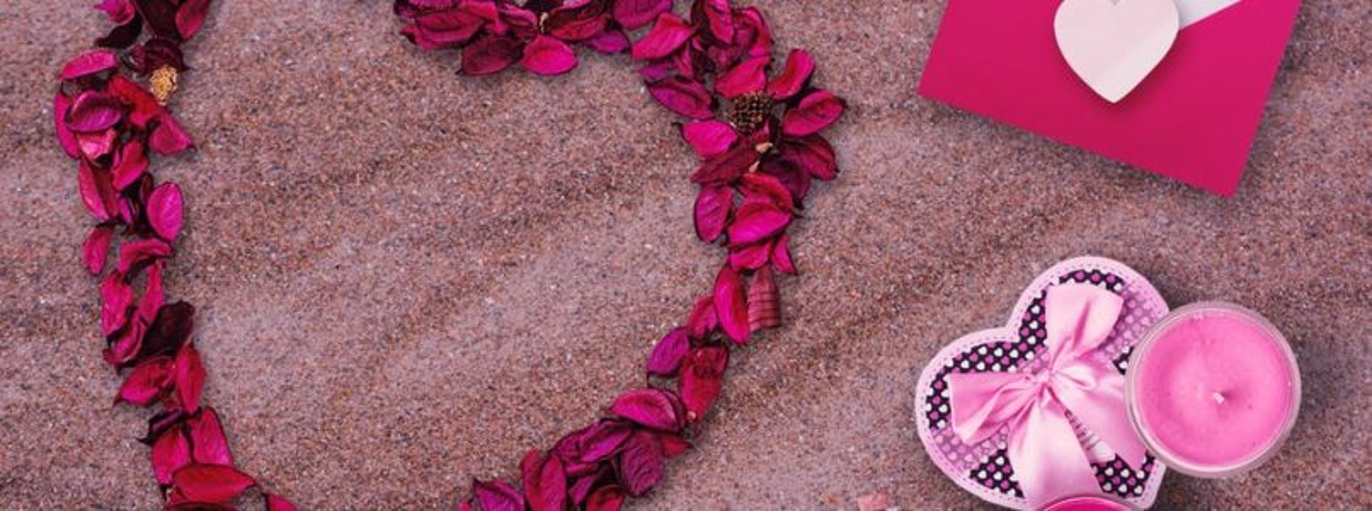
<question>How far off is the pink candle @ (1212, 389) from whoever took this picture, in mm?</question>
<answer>664 millimeters.</answer>
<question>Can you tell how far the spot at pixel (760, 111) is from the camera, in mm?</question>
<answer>704 millimeters.</answer>
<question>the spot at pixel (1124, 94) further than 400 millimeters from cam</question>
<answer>Yes.</answer>
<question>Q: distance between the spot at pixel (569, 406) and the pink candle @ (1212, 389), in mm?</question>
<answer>262 millimeters.</answer>
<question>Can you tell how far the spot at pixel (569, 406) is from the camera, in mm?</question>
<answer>719 millimeters.</answer>
